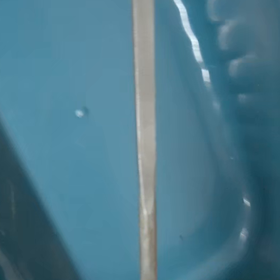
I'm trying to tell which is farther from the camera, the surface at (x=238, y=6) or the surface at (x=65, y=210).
The surface at (x=65, y=210)

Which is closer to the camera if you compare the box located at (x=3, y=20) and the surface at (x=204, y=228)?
The box located at (x=3, y=20)

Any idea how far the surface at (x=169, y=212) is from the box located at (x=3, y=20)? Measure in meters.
0.118 m

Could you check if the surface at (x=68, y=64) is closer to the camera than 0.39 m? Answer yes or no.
Yes

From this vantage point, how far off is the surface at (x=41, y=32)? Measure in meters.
0.170 m

